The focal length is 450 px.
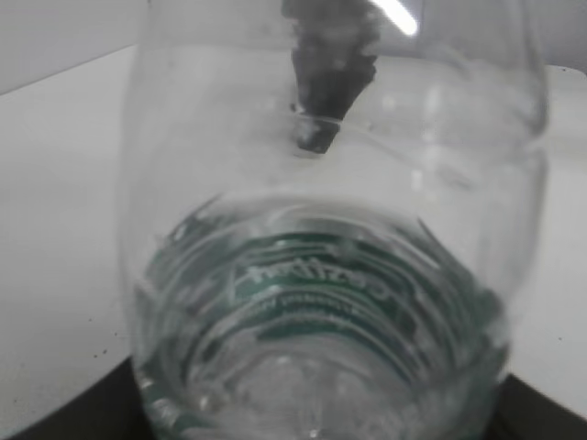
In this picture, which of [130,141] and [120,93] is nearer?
[130,141]

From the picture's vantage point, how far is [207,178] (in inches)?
11.85

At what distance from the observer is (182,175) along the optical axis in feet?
0.994

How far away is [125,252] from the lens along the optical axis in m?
0.237

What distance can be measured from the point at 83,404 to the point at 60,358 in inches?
4.98

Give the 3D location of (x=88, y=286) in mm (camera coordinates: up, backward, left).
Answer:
(-39, -215, 97)

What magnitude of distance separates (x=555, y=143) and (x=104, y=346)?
1.151 ft

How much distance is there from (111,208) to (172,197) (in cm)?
3.6

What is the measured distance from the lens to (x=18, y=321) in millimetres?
195

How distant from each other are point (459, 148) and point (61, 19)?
0.434m

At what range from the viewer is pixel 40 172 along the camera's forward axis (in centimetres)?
30.9

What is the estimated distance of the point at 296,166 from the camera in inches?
12.64

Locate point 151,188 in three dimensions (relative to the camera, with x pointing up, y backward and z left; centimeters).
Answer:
(1.1, -28.8, 9.0)

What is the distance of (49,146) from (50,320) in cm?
19.4

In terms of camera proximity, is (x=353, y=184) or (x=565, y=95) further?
(x=565, y=95)

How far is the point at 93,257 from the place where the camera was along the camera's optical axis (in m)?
0.234

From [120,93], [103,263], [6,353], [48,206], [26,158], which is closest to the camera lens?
[6,353]

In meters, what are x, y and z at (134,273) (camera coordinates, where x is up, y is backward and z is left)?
(-0.034, -0.222, 0.078)

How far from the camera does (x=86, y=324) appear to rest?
19.5 centimetres

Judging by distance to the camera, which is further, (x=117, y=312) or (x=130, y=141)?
(x=130, y=141)

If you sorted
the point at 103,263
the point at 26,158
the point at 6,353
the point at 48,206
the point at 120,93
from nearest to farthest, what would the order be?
1. the point at 6,353
2. the point at 103,263
3. the point at 48,206
4. the point at 26,158
5. the point at 120,93

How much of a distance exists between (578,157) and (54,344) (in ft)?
1.177

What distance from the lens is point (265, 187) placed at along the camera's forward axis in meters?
0.294
